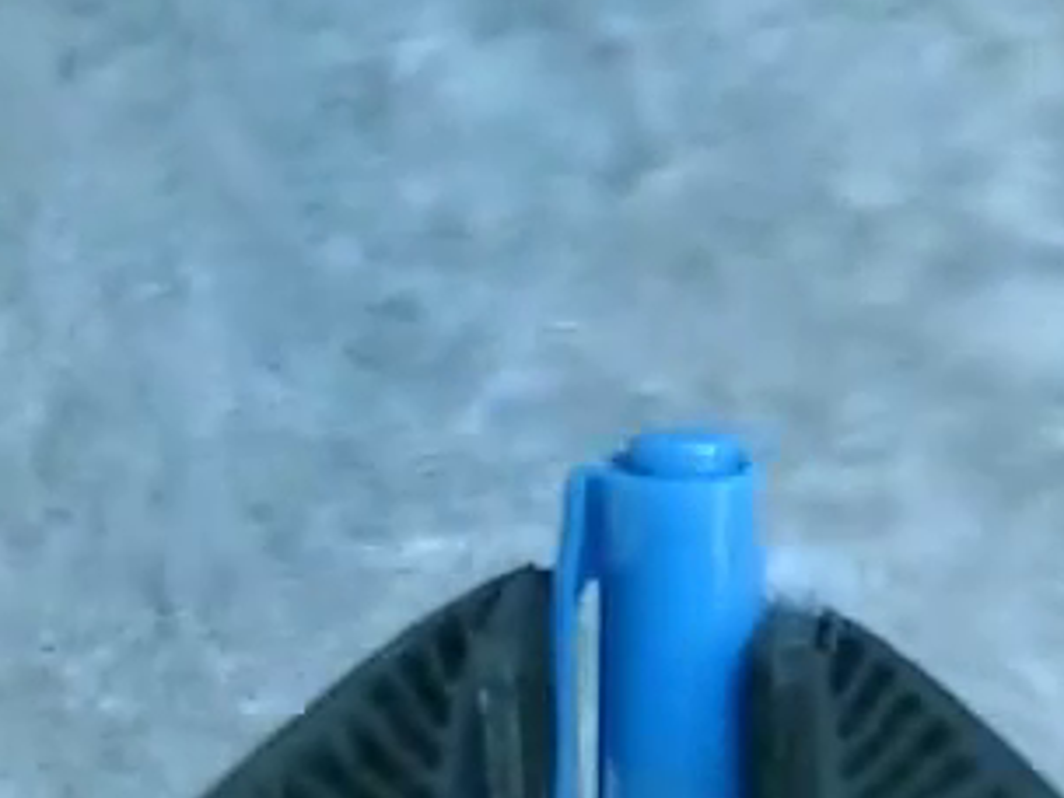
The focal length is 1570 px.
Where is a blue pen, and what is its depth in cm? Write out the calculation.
Location: (663, 523)
Opposite edges: (554, 796), (740, 796)
Apparent size = 740 - 554 = 186 px
Physical size ≈ 1.4 cm
Depth = focal length · physical size / apparent size = 1570 · 1.4 / 186 = 11.8 cm
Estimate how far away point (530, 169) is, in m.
0.189
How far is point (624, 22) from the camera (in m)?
0.188
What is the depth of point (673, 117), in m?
0.189
